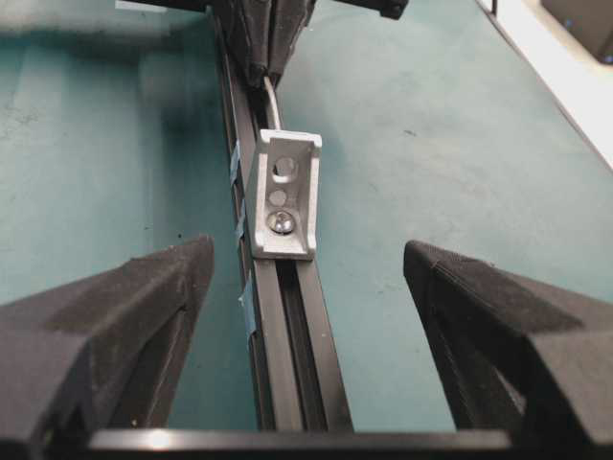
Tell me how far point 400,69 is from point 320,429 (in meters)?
0.263

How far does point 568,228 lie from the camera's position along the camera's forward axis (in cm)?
28.3

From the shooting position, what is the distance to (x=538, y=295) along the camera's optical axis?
110 mm

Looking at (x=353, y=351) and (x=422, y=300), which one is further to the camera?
(x=353, y=351)

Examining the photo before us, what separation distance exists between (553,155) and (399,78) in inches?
3.74

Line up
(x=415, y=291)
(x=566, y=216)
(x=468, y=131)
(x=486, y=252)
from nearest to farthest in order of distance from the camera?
(x=415, y=291)
(x=486, y=252)
(x=566, y=216)
(x=468, y=131)

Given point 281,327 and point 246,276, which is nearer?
point 281,327

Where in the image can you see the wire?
(273, 101)

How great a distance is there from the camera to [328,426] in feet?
0.468

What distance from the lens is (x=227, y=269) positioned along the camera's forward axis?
0.728 ft

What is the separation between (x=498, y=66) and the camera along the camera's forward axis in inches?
15.35

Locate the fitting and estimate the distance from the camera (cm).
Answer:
[284, 196], 19.3 cm

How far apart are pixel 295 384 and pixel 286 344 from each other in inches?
0.47

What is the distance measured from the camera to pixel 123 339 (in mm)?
107

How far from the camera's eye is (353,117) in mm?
313

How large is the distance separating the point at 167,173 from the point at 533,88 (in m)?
0.244

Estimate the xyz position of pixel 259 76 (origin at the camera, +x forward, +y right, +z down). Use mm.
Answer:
(238, -15, -58)

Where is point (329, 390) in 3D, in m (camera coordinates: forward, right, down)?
(0.150, 0.008, 0.041)

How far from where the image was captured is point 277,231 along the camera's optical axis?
183 mm
